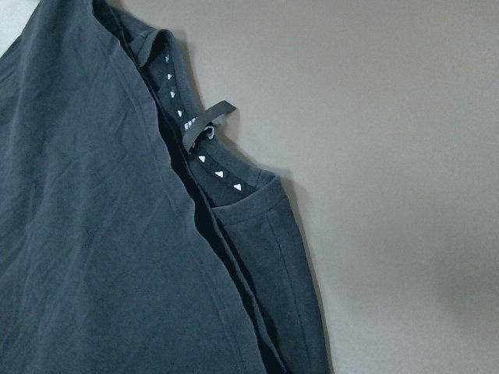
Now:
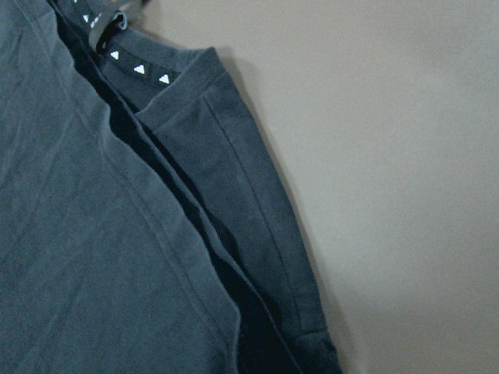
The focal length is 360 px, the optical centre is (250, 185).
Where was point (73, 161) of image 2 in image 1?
[160, 234]
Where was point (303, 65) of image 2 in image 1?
[344, 206]
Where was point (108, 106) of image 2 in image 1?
[194, 202]
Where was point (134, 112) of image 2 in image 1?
[211, 207]
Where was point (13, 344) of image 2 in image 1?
[103, 363]
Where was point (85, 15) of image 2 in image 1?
[179, 111]
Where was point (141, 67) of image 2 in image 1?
[221, 172]
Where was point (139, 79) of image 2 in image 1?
[217, 180]
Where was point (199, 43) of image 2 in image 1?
[267, 159]
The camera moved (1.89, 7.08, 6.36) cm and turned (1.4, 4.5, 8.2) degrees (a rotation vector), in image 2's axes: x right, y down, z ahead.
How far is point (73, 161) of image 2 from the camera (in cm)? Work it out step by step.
In image 1: (160, 234)
Lens distortion: small
Without the rotation = (160, 234) rotated by (-1.4, -4.5, -8.2) degrees = (138, 259)
Disparity in y = 259 - 161 = 98 px
Pixels from centre = 259 - 185 = 74 px
Depth = (focal length · move down - pixels from centre · move ahead) / disparity = (360 · 7.08 - 74 · 6.36) / 98 = (2548.8 - 470.64) / 98 = 2078.16 / 98 = 21.2 cm
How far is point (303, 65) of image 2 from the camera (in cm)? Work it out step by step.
In image 1: (344, 206)
Lens distortion: small
Without the rotation = (344, 206) rotated by (-1.4, -4.5, -8.2) degrees = (317, 203)
Disparity in y = 203 - 65 = 138 px
Pixels from centre = 203 - 185 = 18 px
Depth = (focal length · move down - pixels from centre · move ahead) / disparity = (360 · 7.08 - 18 · 6.36) / 138 = (2548.8 - 114.48) / 138 = 2434.32 / 138 = 17.6 cm
